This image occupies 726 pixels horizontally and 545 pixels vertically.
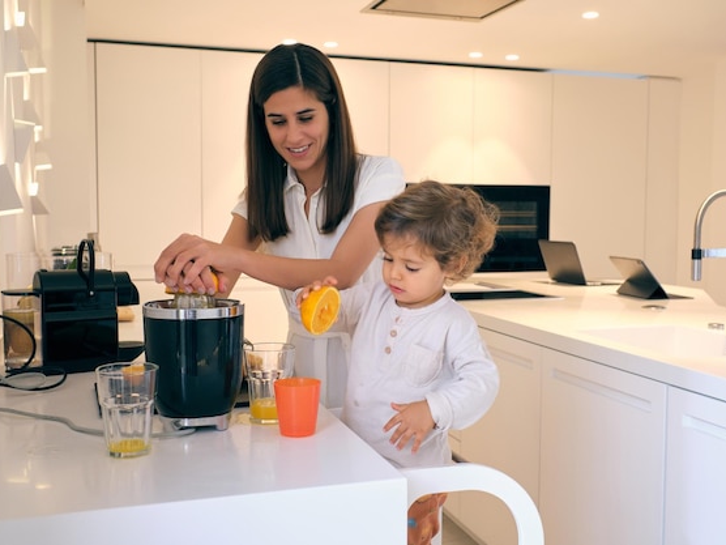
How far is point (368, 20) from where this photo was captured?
381 cm

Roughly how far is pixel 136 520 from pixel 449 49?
157 inches

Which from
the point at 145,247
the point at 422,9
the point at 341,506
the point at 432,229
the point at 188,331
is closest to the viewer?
the point at 341,506

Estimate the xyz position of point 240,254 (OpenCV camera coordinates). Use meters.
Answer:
(-0.19, -0.03, 1.32)

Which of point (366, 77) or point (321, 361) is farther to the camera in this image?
point (366, 77)

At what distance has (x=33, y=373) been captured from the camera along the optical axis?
4.89ft

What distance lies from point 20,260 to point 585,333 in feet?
4.95

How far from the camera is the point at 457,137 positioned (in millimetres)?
4911

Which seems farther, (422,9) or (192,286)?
(422,9)

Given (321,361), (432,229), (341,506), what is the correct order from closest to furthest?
(341,506), (432,229), (321,361)

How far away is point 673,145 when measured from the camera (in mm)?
5394

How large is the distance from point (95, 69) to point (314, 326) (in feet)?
11.5

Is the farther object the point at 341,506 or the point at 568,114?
the point at 568,114

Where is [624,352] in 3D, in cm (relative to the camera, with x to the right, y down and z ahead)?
(65, 20, 205)

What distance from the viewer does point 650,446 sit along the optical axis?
1959mm

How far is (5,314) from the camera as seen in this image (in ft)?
5.08

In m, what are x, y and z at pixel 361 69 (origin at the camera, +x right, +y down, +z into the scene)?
(-0.01, -1.14, 4.70)

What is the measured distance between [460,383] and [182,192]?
3.34 m

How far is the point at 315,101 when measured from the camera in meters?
1.58

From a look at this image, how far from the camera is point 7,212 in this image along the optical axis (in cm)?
194

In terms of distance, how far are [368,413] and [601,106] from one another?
13.9 feet

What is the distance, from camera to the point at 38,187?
3.09 metres

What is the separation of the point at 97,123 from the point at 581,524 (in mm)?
3179
